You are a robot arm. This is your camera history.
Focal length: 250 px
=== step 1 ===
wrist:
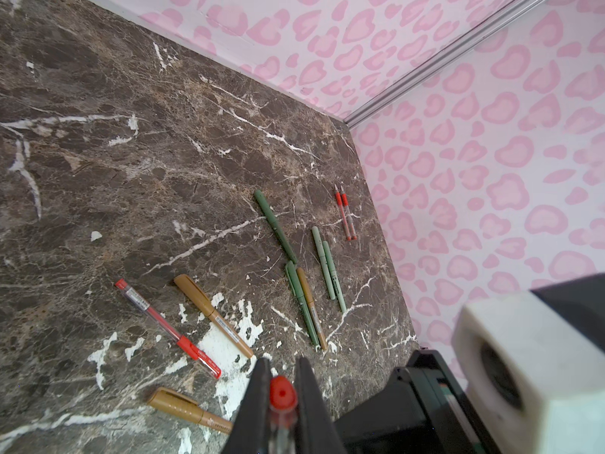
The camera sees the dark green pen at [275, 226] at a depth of 43.2 centimetres.
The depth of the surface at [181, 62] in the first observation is 38.6 centimetres.
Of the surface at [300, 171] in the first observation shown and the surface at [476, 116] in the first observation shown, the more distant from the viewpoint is the surface at [476, 116] in the first observation shown.
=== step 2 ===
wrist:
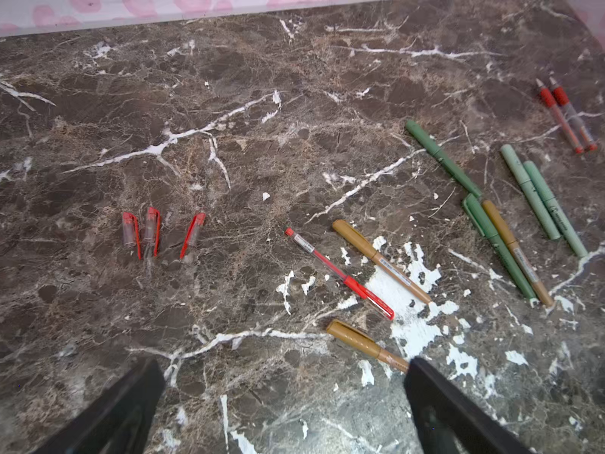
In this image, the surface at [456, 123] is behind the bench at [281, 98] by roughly 5.4 centimetres.
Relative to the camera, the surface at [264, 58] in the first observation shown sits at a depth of 53.1 centimetres.
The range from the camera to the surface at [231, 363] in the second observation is 24.8 centimetres.
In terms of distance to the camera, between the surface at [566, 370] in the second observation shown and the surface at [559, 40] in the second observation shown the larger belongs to the surface at [559, 40] in the second observation shown.
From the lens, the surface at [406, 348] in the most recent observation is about 29.2 centimetres away.
